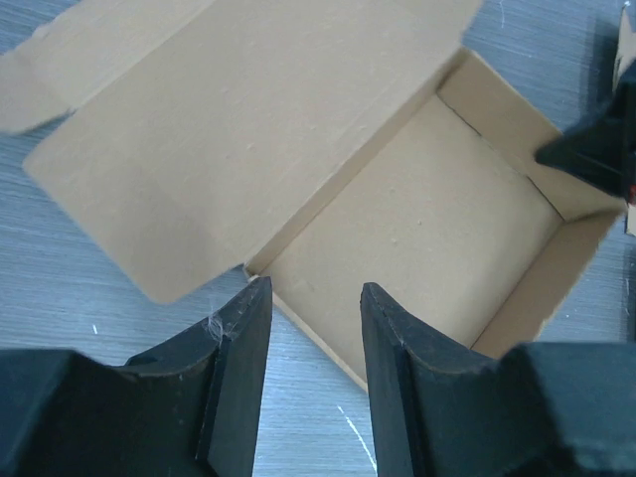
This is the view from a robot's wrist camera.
> Along the approach direction, how far must the gripper still advance to reach the brown cardboard box located at (x=325, y=144)?
A. 6 inches
B. 3 inches
A
